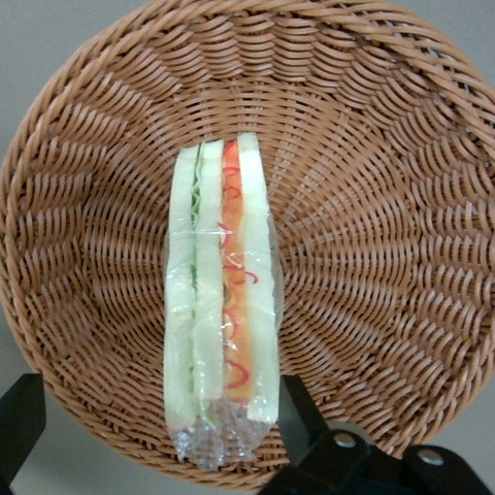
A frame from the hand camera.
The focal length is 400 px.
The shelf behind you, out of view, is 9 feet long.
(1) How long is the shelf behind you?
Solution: 9 feet
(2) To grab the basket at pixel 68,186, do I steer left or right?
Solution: Left
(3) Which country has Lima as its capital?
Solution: Lima is the capital of Peru.
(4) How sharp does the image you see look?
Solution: Slightly soft
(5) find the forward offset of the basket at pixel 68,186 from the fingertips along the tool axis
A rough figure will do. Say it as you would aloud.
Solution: Ten centimetres
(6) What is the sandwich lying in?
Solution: A round woven basket
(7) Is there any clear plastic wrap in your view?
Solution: Yes, there is clear plastic wrap in view.
